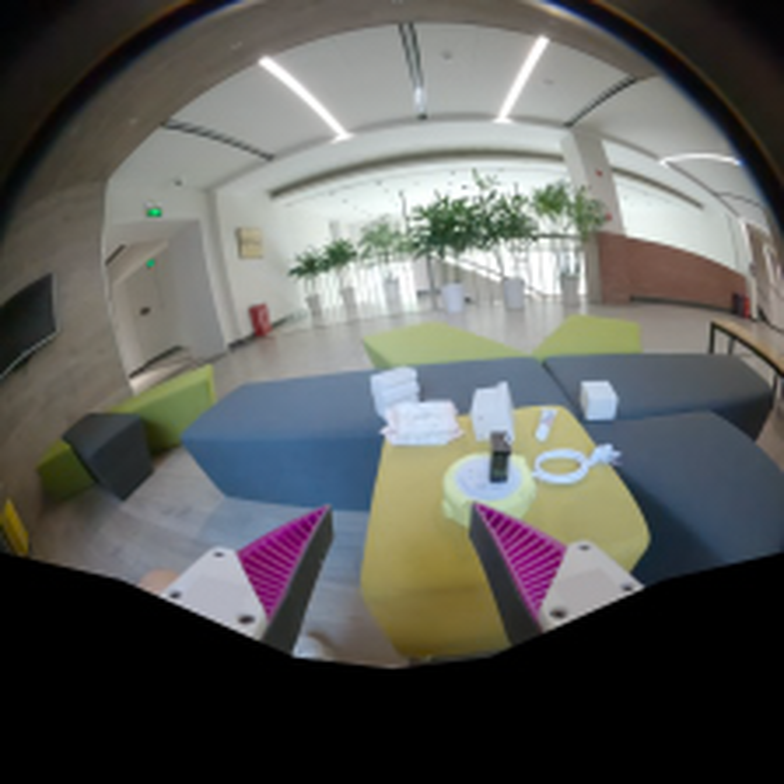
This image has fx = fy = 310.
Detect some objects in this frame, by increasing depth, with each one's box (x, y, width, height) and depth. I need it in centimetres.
small black box: [490, 430, 21, 53], 36.5 cm
coiled white cable: [532, 444, 88, 39], 42.2 cm
white paper box: [469, 382, 45, 59], 53.8 cm
white cube box: [581, 382, 39, 38], 60.0 cm
white tissue pack: [382, 399, 80, 45], 60.6 cm
white tissue pack: [371, 368, 49, 48], 79.0 cm
blue ottoman: [182, 357, 388, 154], 80.2 cm
green ottoman: [532, 315, 108, 45], 122.2 cm
green ottoman: [364, 322, 161, 49], 142.7 cm
green ottoman: [108, 364, 109, 88], 150.7 cm
potted green plant: [532, 182, 74, 122], 332.5 cm
potted green plant: [410, 192, 66, 120], 354.8 cm
red fire extinguisher box: [248, 304, 25, 32], 492.0 cm
potted green plant: [357, 217, 49, 91], 543.2 cm
potted green plant: [322, 238, 35, 70], 563.8 cm
potted green plant: [287, 248, 39, 67], 580.4 cm

